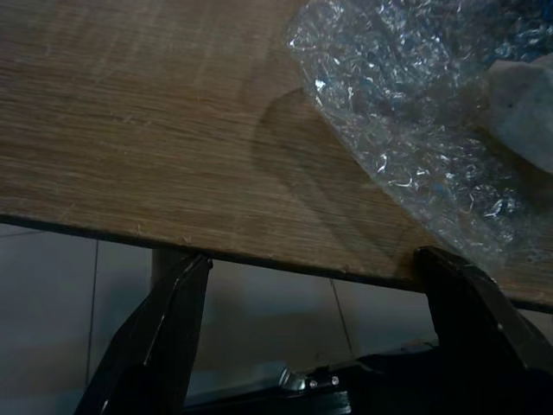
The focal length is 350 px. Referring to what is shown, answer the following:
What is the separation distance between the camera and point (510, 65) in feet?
0.36

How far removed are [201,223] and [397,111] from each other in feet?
0.24

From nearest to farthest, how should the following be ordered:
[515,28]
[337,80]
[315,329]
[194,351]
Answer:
[194,351] < [337,80] < [515,28] < [315,329]

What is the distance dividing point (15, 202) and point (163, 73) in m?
0.07

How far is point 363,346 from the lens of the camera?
2.721ft

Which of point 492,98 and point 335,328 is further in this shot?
point 335,328

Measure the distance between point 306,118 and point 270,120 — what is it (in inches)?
0.56

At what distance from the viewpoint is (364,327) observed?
848mm

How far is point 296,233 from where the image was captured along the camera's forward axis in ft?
0.38

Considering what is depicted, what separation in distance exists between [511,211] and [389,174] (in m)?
0.04

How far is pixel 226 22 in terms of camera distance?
17.3 centimetres

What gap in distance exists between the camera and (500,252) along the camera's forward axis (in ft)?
0.35

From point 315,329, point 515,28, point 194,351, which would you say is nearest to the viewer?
point 194,351

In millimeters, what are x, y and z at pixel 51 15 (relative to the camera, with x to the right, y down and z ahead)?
(-105, -88, 163)

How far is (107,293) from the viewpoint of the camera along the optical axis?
84.8cm

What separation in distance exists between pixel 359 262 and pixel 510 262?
0.04 m

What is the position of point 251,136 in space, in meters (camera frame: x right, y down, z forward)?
(-0.011, -0.027, 0.134)

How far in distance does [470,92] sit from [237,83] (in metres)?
0.09

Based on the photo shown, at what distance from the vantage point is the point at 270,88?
0.15 metres

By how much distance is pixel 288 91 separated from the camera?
0.483 ft

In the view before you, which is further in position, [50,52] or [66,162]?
[50,52]

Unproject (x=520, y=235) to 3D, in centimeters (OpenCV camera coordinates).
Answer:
(7.3, 0.8, 10.9)
